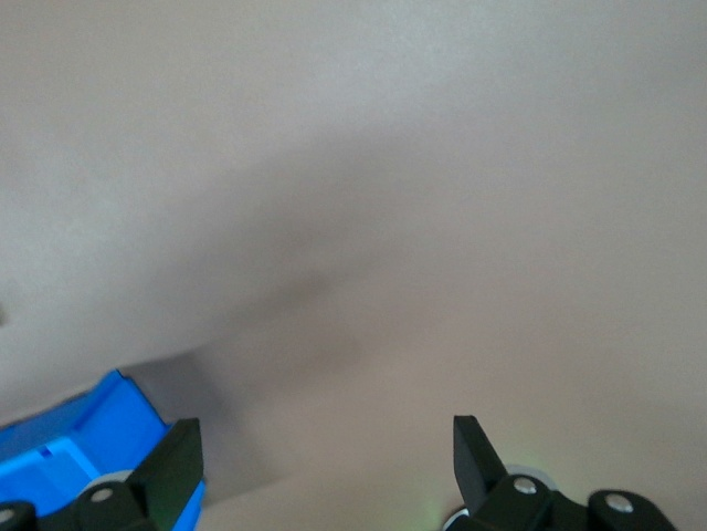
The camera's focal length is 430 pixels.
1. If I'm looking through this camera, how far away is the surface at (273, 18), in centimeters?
45.8 cm
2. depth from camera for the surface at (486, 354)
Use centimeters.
61.0 cm
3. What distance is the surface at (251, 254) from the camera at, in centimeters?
55.5 cm
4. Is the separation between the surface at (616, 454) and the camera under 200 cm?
yes
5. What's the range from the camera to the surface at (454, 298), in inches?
22.8 in
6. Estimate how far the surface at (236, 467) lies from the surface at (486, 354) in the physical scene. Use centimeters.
43.0 cm
